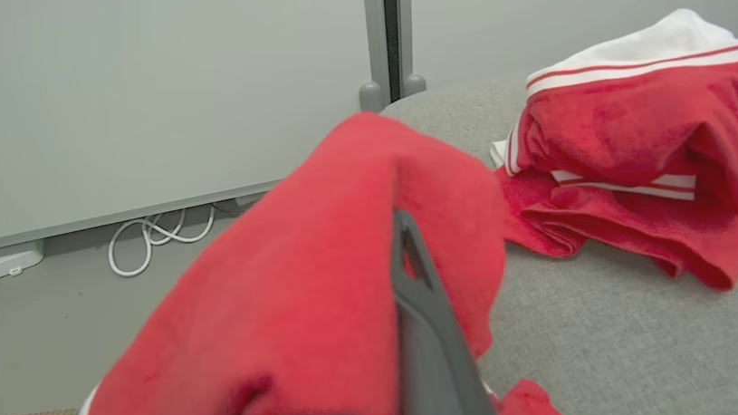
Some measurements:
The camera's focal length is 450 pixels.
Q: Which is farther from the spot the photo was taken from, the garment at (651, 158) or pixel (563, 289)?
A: Pixel (563, 289).
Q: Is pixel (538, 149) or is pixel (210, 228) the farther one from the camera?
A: Pixel (210, 228).
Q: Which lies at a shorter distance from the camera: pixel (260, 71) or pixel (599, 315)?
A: Pixel (599, 315).
